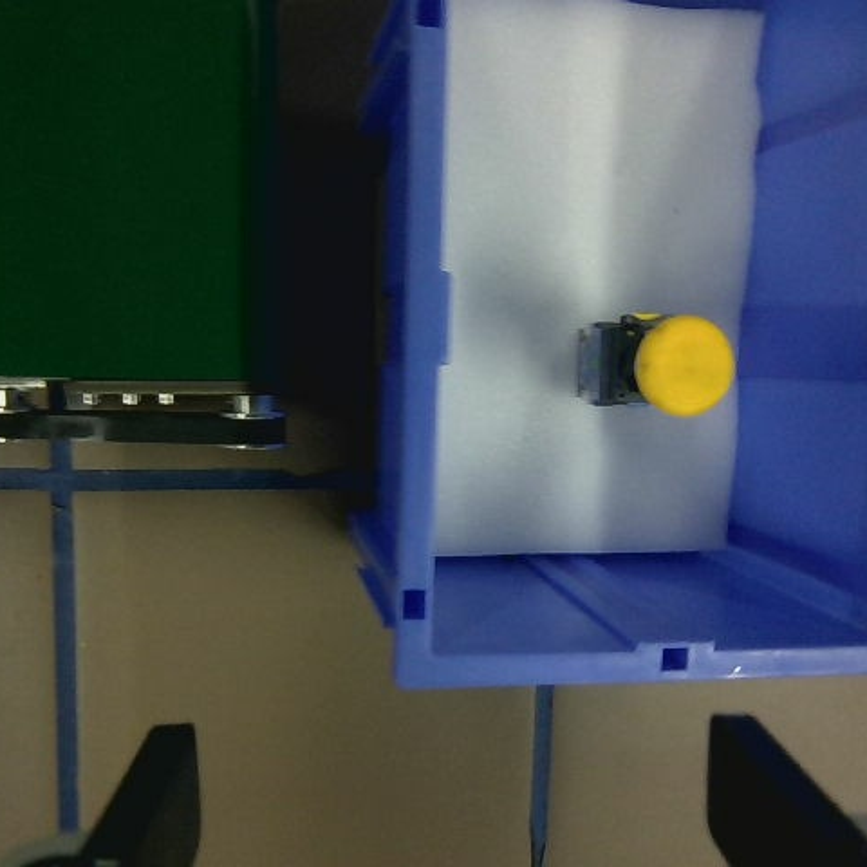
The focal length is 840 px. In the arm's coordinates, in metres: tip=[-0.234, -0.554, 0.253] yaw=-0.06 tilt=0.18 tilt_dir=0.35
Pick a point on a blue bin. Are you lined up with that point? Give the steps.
Blue bin: at (817, 586)
Going straight down, the gripper lands at: (327, 531)
Offset right in the image ≈ 0.197 m
Offset up in the image ≈ -0.018 m
Image right, in the arm's axes = (cos(yaw), sin(yaw)) = (cos(-0.06), sin(-0.06)) = (0.998, -0.060)
Image up, in the arm's axes = (-sin(yaw), cos(yaw)) = (0.060, 0.998)
Move = offset right * image right + offset up * image up = 0.197 * (0.998, -0.060) + (-0.018) * (0.060, 0.998) = (0.196, -0.030) m
Goal = tip + move = (-0.234, -0.554) + (0.196, -0.030) = (-0.038, -0.584) m
Length of the move = sqrt(0.196^2 + (-0.030)^2) = 0.198 m
Lined up (within 0.02 m)? 0.198 >= 0.02, so no
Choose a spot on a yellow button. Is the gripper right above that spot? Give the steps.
Yellow button: at (683, 365)
Going straight down, the gripper lands at: (327, 531)
Offset right in the image ≈ 0.127 m
Offset up in the image ≈ 0.075 m
Image right, in the arm's axes = (cos(yaw), sin(yaw)) = (cos(-0.06), sin(-0.06)) = (0.998, -0.060)
Image up, in the arm's axes = (-sin(yaw), cos(yaw)) = (0.060, 0.998)
Move = offset right * image right + offset up * image up = 0.127 * (0.998, -0.060) + 0.075 * (0.060, 0.998) = (0.131, 0.067) m
Goal = tip + move = (-0.234, -0.554) + (0.131, 0.067) = (-0.103, -0.487) m
Length of the move = sqrt(0.131^2 + 0.067^2) = 0.147 m
Lined up (within 0.02 m)? 0.147 >= 0.02, so no
